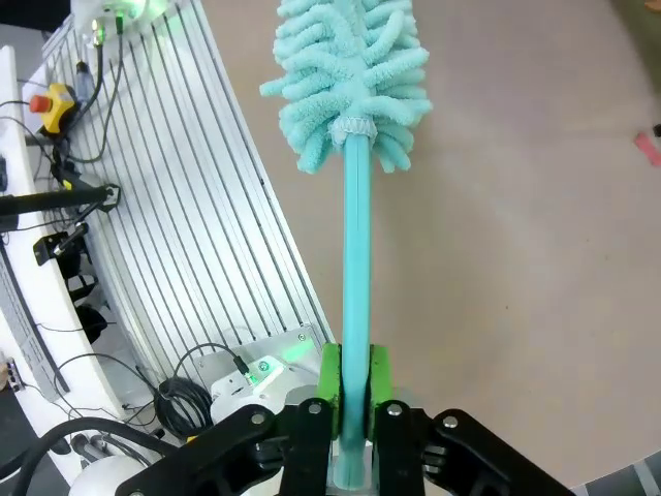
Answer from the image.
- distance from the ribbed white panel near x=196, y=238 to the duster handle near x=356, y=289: 0.502 metres
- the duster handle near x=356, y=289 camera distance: 0.128 metres
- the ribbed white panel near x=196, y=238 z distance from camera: 0.575 metres
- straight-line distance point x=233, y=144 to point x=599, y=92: 0.478 metres
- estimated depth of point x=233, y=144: 0.526 metres
